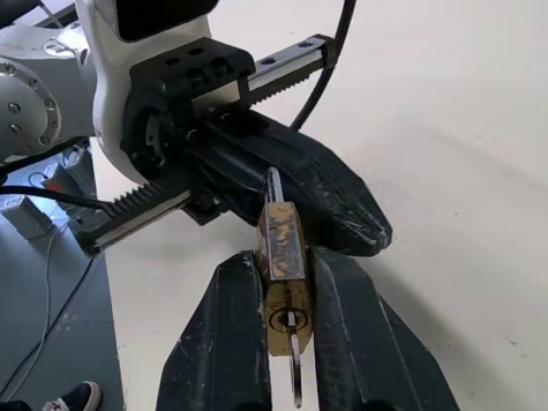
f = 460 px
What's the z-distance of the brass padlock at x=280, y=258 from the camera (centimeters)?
9.2 centimeters.
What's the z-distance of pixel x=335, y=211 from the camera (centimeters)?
11.6 centimeters.
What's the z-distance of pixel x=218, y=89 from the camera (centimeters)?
16.3 centimeters.
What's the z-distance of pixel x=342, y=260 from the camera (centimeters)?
8.8 centimeters.
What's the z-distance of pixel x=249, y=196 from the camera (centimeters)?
13.9 centimeters.
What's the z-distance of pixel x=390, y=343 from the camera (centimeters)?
6.9 centimeters.
